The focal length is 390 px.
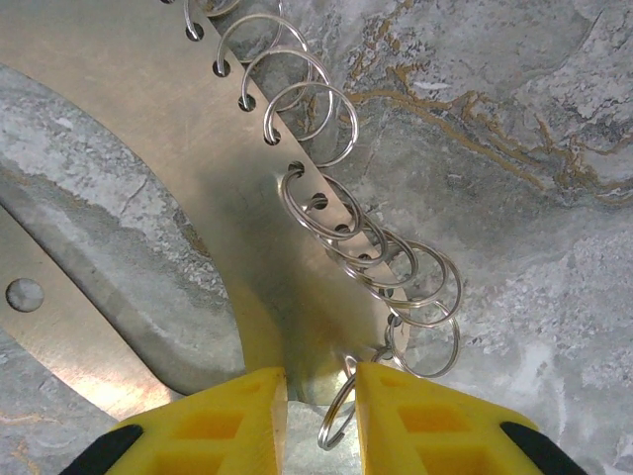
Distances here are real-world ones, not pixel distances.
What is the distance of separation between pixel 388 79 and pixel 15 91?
0.298ft

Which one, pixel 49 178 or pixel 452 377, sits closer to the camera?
pixel 49 178

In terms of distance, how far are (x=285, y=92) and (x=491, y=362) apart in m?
0.100

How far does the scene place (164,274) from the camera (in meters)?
0.098

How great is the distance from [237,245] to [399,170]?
4.9 cm

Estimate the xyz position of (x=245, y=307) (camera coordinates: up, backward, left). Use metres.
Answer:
(-0.018, -0.102, 0.019)

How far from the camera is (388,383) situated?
8.1cm

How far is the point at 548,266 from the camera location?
0.120 meters

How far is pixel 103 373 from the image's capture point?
9.7 centimetres

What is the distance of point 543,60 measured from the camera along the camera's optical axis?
11.3cm

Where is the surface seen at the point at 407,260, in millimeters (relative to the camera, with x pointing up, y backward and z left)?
(-6, -110, -26)

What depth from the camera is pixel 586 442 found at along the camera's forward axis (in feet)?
0.422

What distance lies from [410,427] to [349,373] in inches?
1.46

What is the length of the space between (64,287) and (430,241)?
0.097 m

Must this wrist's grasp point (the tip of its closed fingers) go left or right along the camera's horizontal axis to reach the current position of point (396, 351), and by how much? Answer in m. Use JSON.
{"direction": "right", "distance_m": 0.022}

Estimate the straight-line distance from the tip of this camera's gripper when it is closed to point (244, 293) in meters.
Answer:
0.030

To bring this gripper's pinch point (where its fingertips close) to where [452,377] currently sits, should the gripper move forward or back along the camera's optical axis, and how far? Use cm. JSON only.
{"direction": "forward", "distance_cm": 2.3}

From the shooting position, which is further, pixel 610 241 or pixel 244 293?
pixel 610 241

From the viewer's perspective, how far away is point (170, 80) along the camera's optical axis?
9.4cm

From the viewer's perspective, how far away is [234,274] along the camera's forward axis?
100 millimetres

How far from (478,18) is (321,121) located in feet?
0.179

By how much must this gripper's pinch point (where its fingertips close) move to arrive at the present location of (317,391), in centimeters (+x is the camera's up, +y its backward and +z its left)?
(-0.8, -1.5, 0.1)

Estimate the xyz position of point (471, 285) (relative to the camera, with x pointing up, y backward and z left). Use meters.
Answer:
(-0.014, -0.115, -0.046)

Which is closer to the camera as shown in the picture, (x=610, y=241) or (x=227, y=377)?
(x=227, y=377)

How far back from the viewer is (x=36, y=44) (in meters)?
0.088
